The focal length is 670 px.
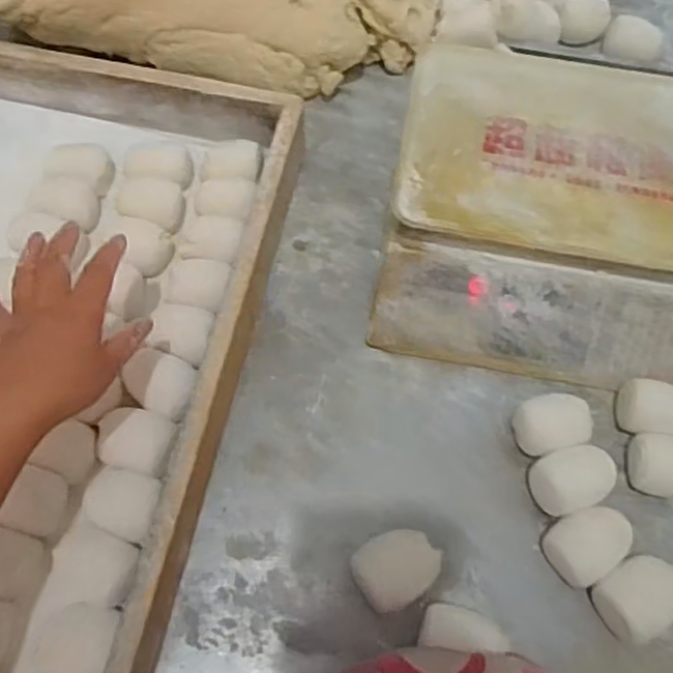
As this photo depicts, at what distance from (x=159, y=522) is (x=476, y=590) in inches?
9.99

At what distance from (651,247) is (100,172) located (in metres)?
0.521

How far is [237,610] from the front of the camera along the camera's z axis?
20.42 inches

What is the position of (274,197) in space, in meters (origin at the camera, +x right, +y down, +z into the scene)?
(-0.056, -0.126, 0.608)

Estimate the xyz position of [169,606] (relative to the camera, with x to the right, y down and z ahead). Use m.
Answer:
(-0.127, 0.204, 0.508)

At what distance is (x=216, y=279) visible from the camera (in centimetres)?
59.2

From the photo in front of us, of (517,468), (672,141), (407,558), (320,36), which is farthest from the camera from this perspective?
(320,36)

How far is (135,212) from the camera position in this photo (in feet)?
2.091

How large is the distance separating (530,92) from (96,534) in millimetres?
563

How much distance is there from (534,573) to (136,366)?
367 millimetres

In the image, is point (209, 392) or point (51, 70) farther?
point (51, 70)

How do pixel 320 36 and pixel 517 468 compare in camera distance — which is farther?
pixel 320 36

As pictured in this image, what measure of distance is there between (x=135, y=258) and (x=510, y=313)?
34.5 centimetres

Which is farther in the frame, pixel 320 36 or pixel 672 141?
pixel 320 36

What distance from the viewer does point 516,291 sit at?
0.591m

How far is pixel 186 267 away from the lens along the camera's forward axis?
0.606 meters

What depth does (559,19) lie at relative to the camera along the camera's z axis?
798mm

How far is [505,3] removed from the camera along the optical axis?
0.756 metres

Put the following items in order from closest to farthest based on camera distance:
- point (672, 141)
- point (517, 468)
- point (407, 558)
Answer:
1. point (407, 558)
2. point (517, 468)
3. point (672, 141)

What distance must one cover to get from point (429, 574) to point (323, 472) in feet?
0.392

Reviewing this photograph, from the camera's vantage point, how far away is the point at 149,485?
521mm

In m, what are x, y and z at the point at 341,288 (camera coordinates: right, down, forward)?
(0.005, -0.047, 0.658)

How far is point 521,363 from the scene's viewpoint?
609mm
